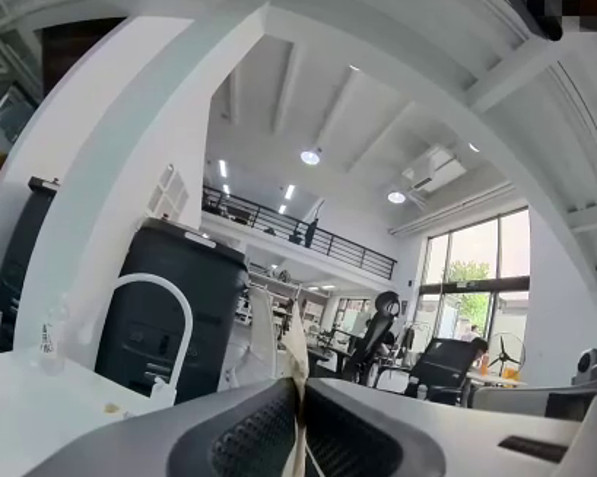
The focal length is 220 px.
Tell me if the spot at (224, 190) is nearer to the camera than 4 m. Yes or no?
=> no
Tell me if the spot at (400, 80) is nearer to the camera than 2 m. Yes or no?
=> yes
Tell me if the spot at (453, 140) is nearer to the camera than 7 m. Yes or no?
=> yes
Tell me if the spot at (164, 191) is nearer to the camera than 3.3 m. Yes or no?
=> yes
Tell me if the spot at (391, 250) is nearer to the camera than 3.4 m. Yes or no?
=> no
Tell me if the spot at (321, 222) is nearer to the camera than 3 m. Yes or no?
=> no
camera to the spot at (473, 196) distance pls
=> 4.39 m from the camera.
